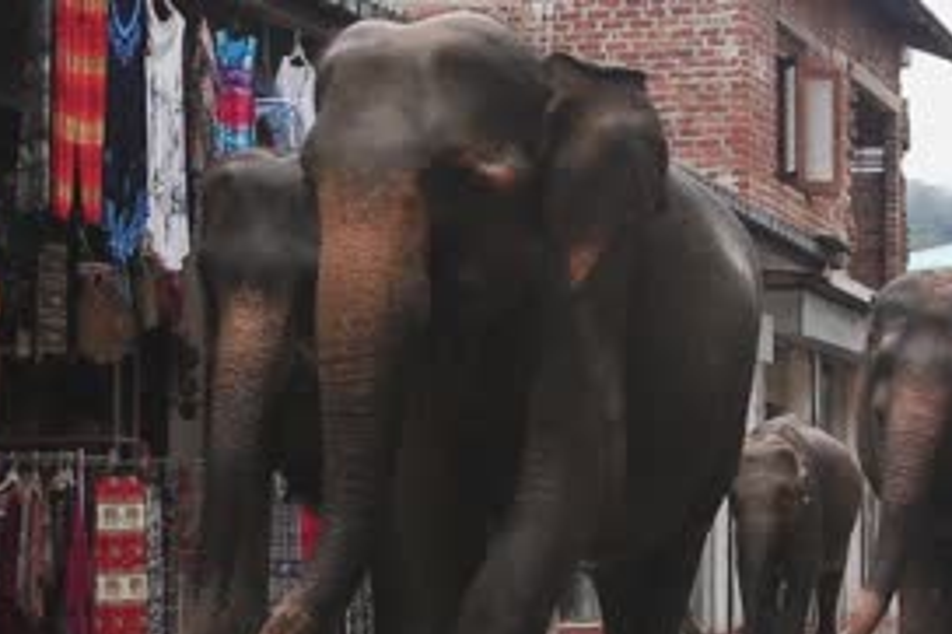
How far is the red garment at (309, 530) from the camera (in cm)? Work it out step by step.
Endpoints: (309, 505), (309, 561)
True size: about 30.3 cm
Apparent size = 561 - 505 = 56 px
Focal length: about 3020 px
Depth = focal length * true size / apparent size = 3020 * 30.3 / 56 = 1634.0 cm
